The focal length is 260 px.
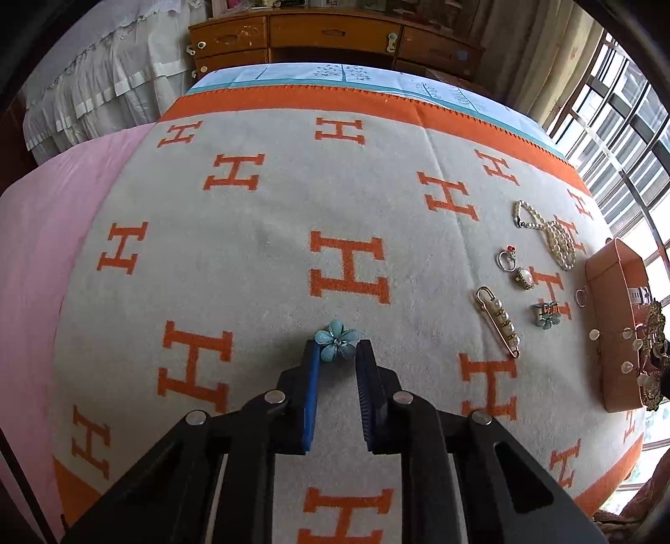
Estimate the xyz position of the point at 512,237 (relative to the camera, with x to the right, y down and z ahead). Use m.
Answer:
(0.150, -0.039, 0.175)

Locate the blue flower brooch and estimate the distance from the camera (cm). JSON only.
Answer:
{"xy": [336, 344], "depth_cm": 12.5}

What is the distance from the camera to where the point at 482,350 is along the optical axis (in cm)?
13.5

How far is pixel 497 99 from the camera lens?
0.604m

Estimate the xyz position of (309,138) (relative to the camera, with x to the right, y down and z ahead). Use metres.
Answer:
(-0.022, -0.129, 0.203)

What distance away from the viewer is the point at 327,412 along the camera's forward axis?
4.63 inches

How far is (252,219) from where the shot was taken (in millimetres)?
161

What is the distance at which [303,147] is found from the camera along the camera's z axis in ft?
0.648

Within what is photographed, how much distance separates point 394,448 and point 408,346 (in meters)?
0.074

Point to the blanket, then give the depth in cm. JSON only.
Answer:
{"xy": [260, 268], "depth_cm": 14.7}

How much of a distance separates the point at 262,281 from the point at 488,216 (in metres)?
0.182

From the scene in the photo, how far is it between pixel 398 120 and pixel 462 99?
7.73 inches

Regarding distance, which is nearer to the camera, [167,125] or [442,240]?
[442,240]

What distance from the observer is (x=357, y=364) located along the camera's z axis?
0.370 feet

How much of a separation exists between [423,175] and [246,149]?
0.154m

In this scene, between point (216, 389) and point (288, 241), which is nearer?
point (216, 389)

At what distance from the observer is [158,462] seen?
0.046 m

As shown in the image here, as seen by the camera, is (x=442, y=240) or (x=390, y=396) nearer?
(x=390, y=396)

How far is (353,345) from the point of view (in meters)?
0.127
